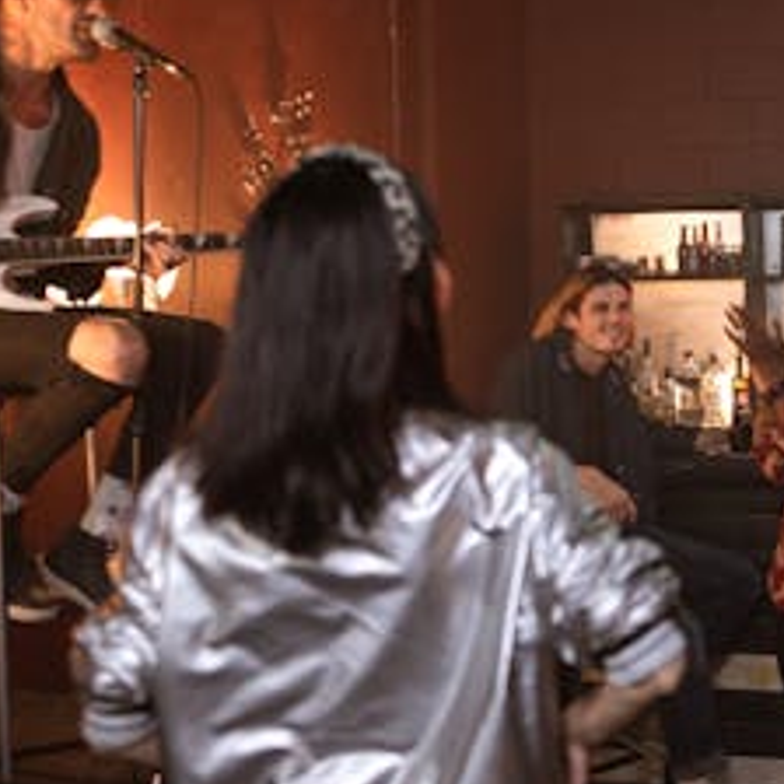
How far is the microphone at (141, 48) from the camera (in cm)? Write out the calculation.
Edge pixels: (89, 30), (189, 70)
True span across the view ≈ 20.3 cm
Span in the image = √((189 - 89)² + (70 - 30)²) = 108 px
Focal length ≈ 1780 px
Depth = focal length × true span / span in the image = 1780 × 20.3 / 108 = 334.6 cm
